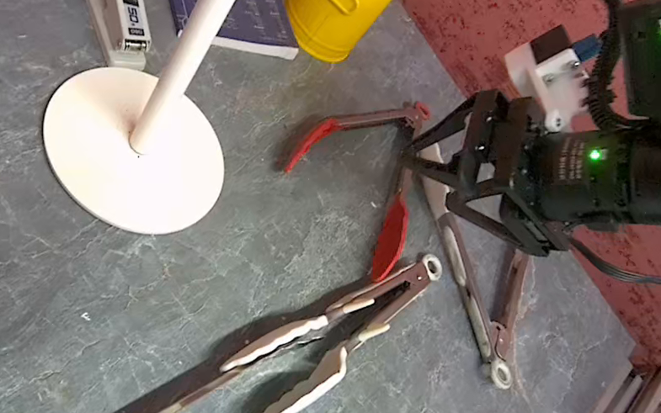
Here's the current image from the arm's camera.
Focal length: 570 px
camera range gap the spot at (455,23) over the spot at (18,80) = 41.5 cm
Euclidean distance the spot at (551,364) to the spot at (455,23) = 43.8 cm
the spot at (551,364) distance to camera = 60.0 cm
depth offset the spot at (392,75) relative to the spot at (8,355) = 38.3 cm
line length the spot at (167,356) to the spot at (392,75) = 44.2 cm
